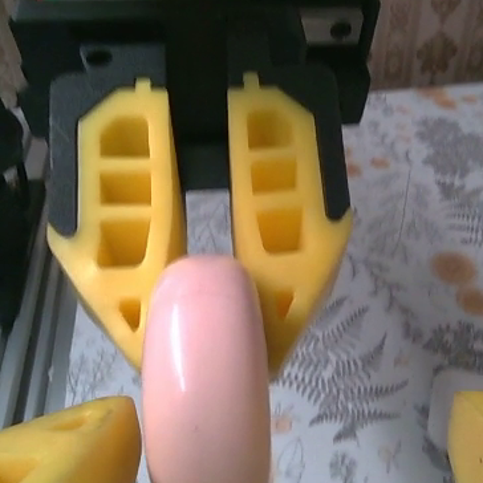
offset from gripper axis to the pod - left by 1.4 cm, up by 1.5 cm
